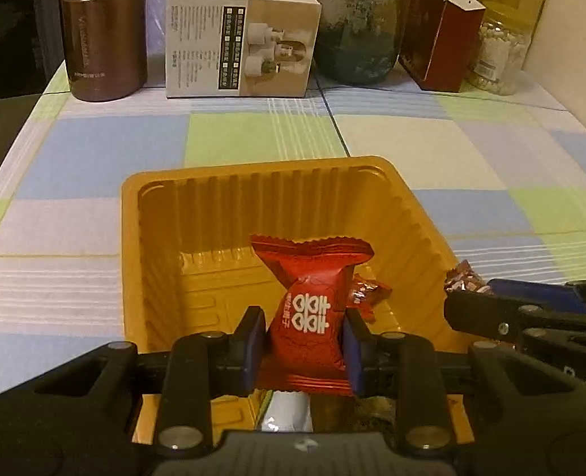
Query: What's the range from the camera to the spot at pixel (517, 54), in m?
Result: 0.562
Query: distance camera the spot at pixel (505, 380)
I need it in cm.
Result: 7.6
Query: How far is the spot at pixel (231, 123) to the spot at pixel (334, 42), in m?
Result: 0.189
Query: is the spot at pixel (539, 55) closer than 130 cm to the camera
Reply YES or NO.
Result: YES
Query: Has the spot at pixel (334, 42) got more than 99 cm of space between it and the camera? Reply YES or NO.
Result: NO
